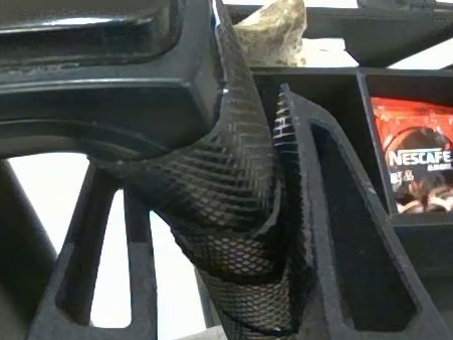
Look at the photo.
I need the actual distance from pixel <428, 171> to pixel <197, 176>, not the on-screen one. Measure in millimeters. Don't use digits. Two hundred ninety-three millimetres
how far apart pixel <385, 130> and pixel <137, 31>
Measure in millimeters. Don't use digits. Two hundred ninety-six millimetres
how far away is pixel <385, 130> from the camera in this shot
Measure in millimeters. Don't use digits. Three hundred sixty-seven millimetres
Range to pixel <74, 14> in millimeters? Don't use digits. Eighty-seven millimetres
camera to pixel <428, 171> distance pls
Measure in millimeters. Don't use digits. Three hundred sixty-nine millimetres
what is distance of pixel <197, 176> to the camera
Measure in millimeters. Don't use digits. Ninety-nine millimetres
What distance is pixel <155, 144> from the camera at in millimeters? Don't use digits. Ninety-five millimetres
